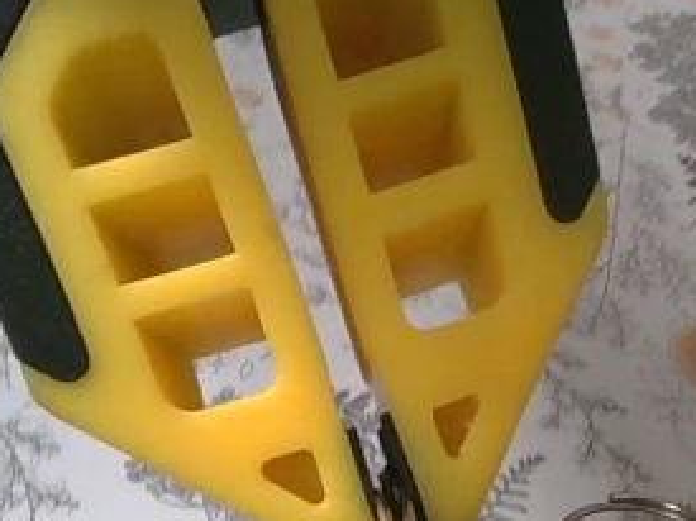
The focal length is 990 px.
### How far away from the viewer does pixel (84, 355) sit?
0.091 metres.

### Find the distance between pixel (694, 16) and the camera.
0.595 metres.

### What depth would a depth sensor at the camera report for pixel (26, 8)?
0.086 metres.

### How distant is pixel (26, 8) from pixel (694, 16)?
0.576 metres.

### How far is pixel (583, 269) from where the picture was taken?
0.095 metres.

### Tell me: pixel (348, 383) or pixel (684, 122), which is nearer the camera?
Pixel (348, 383).

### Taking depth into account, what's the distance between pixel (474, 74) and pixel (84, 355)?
0.044 metres.

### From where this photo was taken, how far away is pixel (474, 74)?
0.092 metres.

